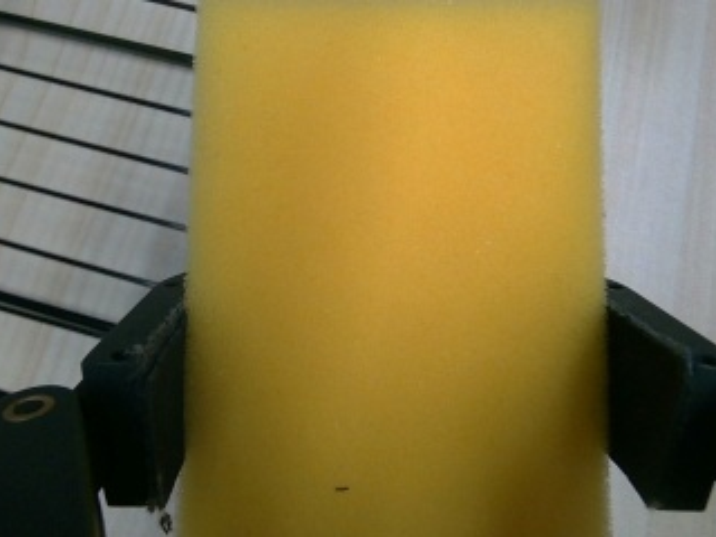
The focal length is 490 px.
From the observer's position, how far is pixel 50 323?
16.7 centimetres

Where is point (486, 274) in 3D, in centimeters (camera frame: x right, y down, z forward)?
(1.9, 0.1, 7.2)

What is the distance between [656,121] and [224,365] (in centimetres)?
18.7

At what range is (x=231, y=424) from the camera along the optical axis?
74mm

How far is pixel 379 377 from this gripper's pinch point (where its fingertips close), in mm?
44

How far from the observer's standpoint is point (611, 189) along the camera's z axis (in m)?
0.180

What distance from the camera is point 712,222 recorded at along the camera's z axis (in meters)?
0.179

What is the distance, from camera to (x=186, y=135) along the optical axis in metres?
0.181

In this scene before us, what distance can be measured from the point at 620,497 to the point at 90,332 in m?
0.188

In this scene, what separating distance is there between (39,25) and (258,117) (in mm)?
178

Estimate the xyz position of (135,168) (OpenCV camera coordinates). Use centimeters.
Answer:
(-8.3, -3.7, 17.8)

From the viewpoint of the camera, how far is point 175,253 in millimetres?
173

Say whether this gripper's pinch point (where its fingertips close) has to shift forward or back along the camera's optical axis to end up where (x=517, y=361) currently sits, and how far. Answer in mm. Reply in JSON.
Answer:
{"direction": "back", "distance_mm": 41}

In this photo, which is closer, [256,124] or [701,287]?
[256,124]

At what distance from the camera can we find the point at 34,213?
0.571ft

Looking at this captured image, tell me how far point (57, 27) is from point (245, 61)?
16.7 centimetres

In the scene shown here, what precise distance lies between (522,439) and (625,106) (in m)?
0.163

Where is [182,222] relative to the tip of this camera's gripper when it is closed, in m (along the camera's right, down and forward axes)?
(-0.070, -0.024, 0.061)

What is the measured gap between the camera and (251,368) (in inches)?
2.88

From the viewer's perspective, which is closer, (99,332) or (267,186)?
(267,186)

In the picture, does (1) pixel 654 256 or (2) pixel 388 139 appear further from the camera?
(1) pixel 654 256

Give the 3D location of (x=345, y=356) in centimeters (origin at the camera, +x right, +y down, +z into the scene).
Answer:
(-0.2, 1.3, 7.1)

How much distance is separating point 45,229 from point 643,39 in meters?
0.239

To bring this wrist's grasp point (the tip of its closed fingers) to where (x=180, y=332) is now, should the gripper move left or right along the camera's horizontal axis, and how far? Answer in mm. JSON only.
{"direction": "left", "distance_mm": 35}

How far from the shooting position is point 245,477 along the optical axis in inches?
2.88
